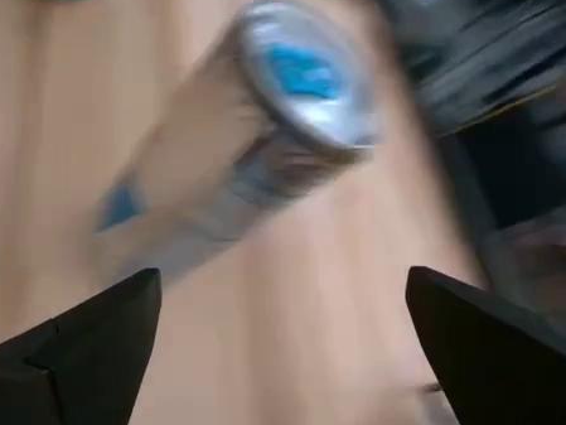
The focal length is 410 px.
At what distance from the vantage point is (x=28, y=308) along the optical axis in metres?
0.16

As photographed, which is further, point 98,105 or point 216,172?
point 98,105

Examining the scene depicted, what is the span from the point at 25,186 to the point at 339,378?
20.2 centimetres

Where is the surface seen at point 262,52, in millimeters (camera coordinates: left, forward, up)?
(5, 96, 38)

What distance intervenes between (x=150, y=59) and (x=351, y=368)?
0.778 feet

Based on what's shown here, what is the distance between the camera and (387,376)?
275 millimetres

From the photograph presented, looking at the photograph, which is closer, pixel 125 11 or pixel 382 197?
pixel 125 11

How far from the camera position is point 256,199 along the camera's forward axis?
0.12m

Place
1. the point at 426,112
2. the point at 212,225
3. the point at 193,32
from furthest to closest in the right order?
1. the point at 426,112
2. the point at 193,32
3. the point at 212,225

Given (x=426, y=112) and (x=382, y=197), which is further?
(x=426, y=112)

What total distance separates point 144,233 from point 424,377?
0.24 meters

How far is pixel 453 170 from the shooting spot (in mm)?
447

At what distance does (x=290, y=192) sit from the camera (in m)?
0.12

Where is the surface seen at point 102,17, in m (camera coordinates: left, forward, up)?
(0.117, 0.254, 0.126)

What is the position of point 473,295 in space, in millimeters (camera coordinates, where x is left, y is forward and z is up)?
(-39, 88, -17)

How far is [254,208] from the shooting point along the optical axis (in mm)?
120

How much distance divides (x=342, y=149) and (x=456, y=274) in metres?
0.33

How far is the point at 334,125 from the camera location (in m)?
0.10

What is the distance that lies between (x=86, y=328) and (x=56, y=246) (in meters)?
0.13

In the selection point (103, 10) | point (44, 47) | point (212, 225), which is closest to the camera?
point (212, 225)

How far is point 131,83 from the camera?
24.5 cm

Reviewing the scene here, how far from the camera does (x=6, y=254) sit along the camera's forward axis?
0.537 ft

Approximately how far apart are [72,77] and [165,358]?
0.16m
